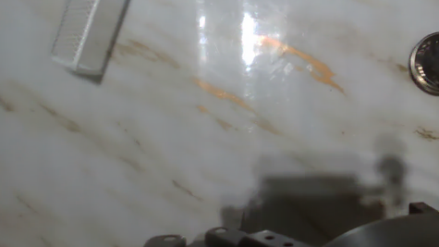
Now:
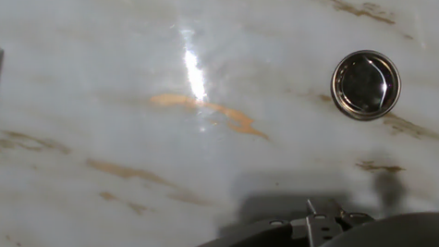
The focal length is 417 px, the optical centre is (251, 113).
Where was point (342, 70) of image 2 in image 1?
[424, 45]
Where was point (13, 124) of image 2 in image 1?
[137, 36]
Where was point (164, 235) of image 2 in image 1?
[239, 153]
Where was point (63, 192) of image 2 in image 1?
[166, 100]
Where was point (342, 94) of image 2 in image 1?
[419, 67]
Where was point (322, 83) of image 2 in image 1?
[402, 54]
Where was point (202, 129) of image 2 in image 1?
[289, 72]
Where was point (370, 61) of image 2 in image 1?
out of view
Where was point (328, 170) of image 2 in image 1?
[390, 131]
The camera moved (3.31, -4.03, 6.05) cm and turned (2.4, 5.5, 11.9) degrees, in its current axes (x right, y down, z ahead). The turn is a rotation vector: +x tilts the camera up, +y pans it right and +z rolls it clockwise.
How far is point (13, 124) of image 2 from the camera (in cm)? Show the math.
Match in image 1: (137, 36)
Lens distortion: small
Without the rotation = (137, 36) rotated by (-2.4, -5.5, -11.9) degrees = (82, 82)
Shift in x = 82 − 13 = 69 px
Pixels from centre = 82 − 251 = -169 px
Depth = (focal length × move right − pixels from centre × move ahead) ÷ shift = (417 × 3.31 − (-169) × 6.05) ÷ 69 = (1380.27 − (-1022.45)) ÷ 69 = 2402.72 ÷ 69 = 34.8 cm
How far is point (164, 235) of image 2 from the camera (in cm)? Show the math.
Match in image 1: (239, 153)
Lens distortion: small
Without the rotation = (239, 153) rotated by (-2.4, -5.5, -11.9) degrees = (209, 177)
Shift in y = 177 − 235 = -58 px
Pixels from centre = 177 − 113 = 64 px
Depth = (focal length × move down − pixels from centre × move ahead) ÷ shift = (417 × (-4.03) − 64 × 6.05) ÷ (-58) = (-1680.51 − 387.2) ÷ (-58) = -2067.71 ÷ (-58) = 35.7 cm
